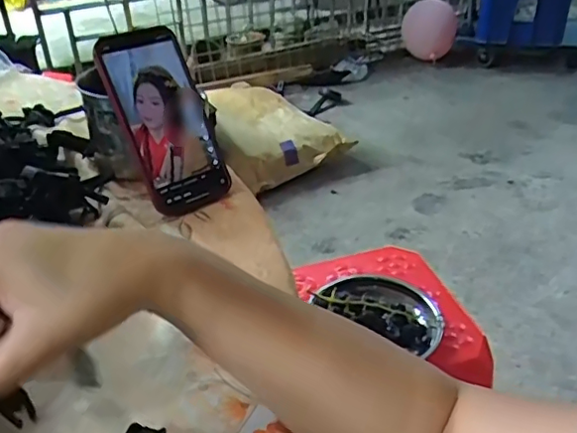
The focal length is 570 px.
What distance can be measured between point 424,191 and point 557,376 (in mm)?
884

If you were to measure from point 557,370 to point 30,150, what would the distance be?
4.300 feet

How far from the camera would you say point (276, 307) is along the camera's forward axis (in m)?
0.30

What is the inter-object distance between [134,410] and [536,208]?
194.2 cm

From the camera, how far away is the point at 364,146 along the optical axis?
2.25 metres

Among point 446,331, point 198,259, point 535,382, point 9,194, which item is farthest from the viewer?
point 535,382

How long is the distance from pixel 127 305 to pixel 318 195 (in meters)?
1.81

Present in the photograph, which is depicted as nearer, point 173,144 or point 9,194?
point 9,194

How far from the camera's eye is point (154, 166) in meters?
0.49

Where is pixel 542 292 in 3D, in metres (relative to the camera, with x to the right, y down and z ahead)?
(0.727, 0.217, 1.627)

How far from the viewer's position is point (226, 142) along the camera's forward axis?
207.3 centimetres

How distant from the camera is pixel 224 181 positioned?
1.731 feet

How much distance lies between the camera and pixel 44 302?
25.1cm

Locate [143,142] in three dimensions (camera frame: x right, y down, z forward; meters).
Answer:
(-0.125, -0.064, 0.491)

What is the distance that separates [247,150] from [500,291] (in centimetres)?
101.4

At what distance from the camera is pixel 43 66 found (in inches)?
101.70

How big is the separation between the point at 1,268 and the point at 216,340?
105mm

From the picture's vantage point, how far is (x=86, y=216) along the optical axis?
504 millimetres

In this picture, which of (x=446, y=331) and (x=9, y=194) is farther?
(x=446, y=331)

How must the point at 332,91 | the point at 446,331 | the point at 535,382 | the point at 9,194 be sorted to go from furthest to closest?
the point at 332,91 > the point at 535,382 > the point at 446,331 > the point at 9,194

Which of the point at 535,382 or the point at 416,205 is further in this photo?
the point at 416,205

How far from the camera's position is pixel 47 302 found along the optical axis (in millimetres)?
251

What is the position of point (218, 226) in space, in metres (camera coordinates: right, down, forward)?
(-0.060, 0.009, 0.492)
